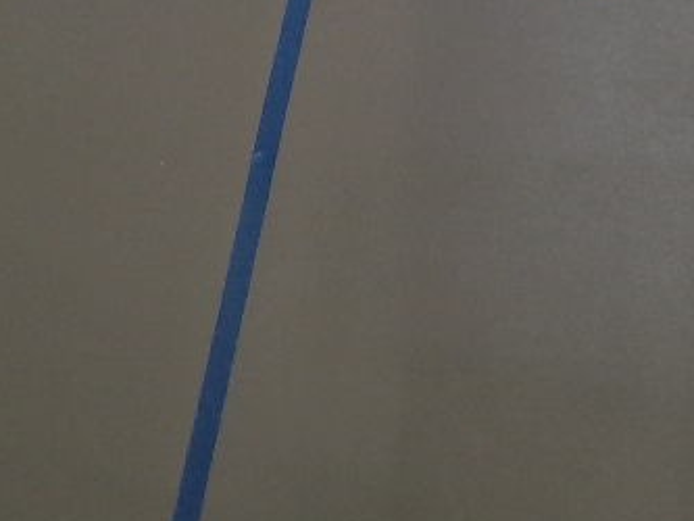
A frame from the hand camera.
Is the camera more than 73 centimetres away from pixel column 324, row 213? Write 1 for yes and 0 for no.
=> 0
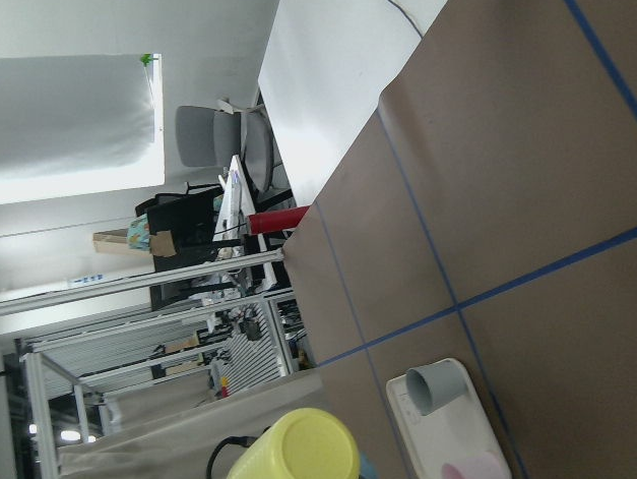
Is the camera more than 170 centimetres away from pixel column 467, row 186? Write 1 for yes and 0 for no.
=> 0
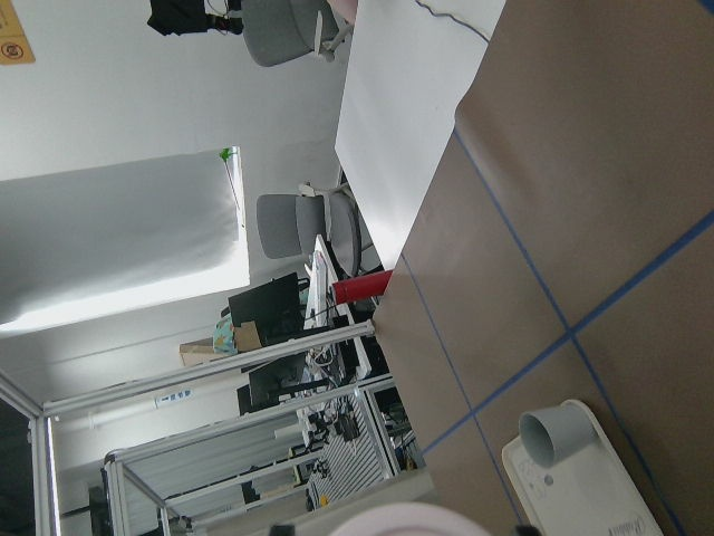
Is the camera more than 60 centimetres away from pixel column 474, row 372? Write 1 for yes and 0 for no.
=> 1
